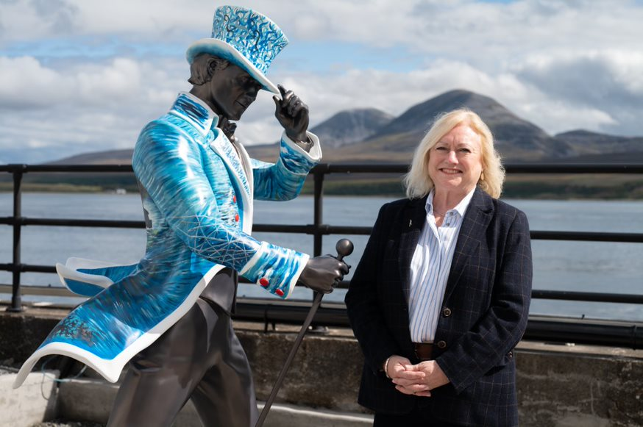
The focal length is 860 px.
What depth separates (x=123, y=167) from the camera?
5.68 m

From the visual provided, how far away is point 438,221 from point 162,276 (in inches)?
40.0

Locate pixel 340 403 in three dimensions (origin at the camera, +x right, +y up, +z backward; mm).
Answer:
(113, -1098, -4961)

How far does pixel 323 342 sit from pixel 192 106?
2.42m

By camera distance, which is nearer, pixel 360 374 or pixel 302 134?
pixel 302 134

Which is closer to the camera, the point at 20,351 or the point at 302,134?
the point at 302,134

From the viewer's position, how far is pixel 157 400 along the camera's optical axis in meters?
2.66

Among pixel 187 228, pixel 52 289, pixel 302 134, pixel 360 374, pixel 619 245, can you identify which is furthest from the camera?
pixel 619 245

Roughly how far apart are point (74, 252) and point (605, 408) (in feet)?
63.8

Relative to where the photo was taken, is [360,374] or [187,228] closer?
[187,228]

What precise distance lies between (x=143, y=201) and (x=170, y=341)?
1.57 feet

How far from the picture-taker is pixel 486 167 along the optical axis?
124 inches

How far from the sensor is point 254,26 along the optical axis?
9.28 ft

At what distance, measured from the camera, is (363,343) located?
3031mm

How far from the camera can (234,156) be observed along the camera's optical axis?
2.89 m

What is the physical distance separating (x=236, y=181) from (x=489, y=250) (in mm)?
903

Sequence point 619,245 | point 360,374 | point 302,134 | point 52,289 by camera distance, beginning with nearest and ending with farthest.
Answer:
point 302,134 → point 360,374 → point 52,289 → point 619,245

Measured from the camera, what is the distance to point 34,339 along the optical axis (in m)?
5.67

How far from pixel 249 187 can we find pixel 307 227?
7.71 feet

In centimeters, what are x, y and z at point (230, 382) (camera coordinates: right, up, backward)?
(-30, -57, -287)

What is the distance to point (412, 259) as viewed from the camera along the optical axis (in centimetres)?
301

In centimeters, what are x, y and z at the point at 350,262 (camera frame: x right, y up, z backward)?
(47, -78, -1378)

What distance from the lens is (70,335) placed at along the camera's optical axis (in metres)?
2.60
